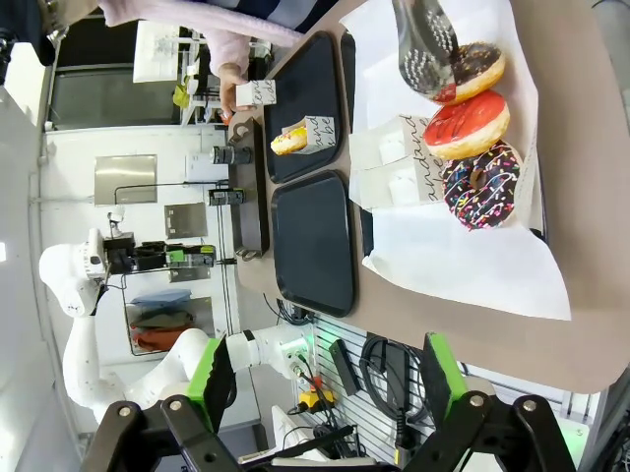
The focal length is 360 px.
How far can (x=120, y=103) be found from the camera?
149.75 inches

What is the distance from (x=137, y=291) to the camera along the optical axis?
3.99 m

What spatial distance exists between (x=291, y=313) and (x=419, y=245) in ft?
2.48

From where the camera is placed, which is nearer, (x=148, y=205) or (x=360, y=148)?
(x=360, y=148)

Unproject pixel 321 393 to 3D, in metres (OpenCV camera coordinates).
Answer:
(0.017, 0.455, 1.011)

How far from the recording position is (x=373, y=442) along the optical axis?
2.734ft

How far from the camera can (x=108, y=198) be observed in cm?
382.2

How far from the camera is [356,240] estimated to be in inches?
22.79

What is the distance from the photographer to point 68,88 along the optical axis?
136.81 inches

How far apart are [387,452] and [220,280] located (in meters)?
3.88

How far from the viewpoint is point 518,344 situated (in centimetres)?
33.1

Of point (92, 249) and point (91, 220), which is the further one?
point (91, 220)

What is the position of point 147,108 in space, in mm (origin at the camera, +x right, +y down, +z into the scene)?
(-2134, -1704, 3947)

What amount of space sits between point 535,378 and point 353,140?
371mm

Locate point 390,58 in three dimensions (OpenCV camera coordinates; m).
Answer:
(0.104, -0.257, 0.443)

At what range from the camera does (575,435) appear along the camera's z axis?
357mm

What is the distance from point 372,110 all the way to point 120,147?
14.103 feet

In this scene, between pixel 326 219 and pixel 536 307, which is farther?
pixel 326 219

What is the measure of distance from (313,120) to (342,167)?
9.6 centimetres

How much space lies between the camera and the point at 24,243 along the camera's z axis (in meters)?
2.98

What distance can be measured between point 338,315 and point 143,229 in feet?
13.07

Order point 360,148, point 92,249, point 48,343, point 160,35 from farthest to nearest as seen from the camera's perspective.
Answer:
1. point 48,343
2. point 160,35
3. point 92,249
4. point 360,148

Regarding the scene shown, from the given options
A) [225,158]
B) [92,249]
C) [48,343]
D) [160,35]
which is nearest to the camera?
[92,249]
